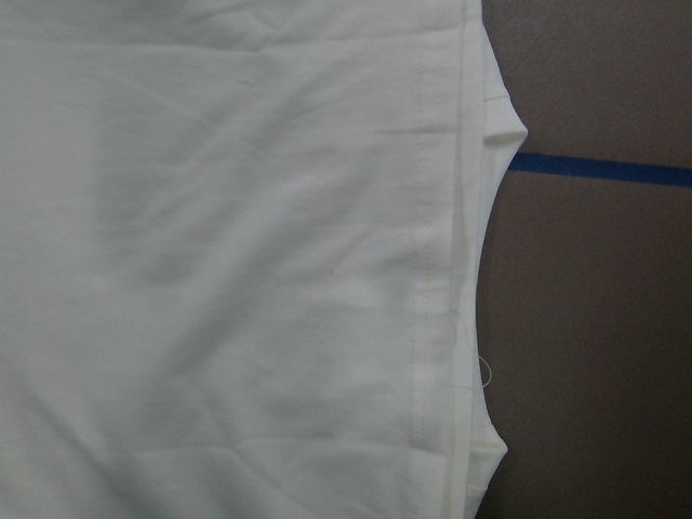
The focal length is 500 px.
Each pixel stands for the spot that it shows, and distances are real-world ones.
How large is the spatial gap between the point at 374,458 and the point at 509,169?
0.170 m

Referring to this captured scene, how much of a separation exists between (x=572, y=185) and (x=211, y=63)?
20.3 cm

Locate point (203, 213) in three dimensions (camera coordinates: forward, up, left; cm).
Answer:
(26.7, 2.4, 7.7)

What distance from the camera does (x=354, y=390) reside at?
26.6 cm

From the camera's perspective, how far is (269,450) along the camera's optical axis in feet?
0.874

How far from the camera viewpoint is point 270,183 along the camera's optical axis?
26.7 centimetres

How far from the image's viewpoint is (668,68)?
0.265 m

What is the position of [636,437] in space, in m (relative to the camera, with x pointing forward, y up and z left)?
(0.263, -0.095, -0.153)

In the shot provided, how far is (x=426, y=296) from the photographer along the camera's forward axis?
0.870ft

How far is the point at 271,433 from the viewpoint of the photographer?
10.49 inches

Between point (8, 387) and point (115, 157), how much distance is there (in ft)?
0.451

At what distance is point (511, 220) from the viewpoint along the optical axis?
0.266 metres

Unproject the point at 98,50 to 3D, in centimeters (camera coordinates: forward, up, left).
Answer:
(27.1, 11.3, 13.5)

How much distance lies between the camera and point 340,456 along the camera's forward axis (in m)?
0.266

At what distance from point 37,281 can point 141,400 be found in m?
0.085

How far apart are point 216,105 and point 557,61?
0.183m

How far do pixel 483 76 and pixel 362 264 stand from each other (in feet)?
0.390

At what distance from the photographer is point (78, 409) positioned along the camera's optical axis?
0.268 meters
